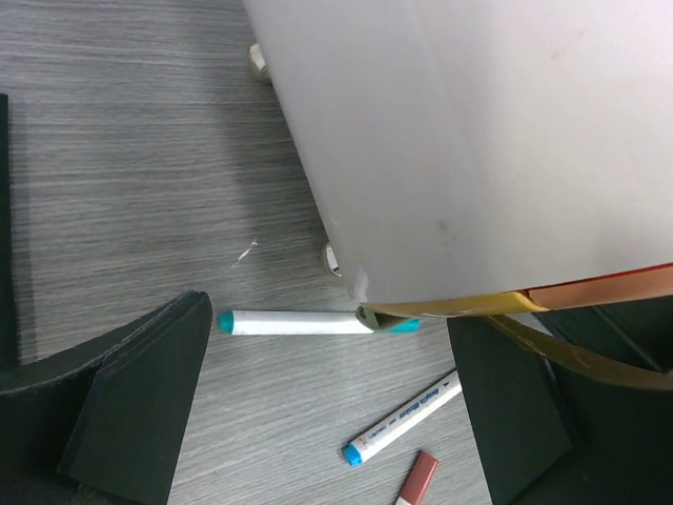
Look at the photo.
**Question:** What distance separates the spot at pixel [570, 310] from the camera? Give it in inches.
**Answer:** 8.0 inches

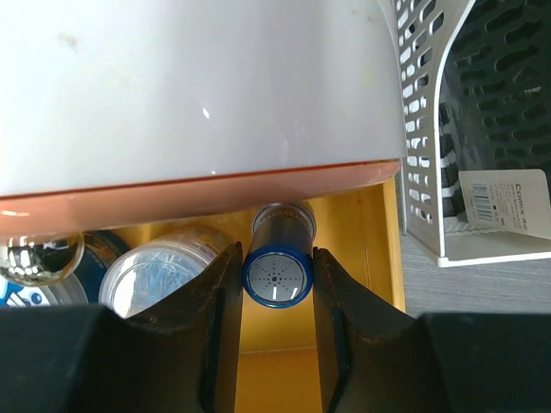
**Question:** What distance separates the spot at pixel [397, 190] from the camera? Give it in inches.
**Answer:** 11.7 inches

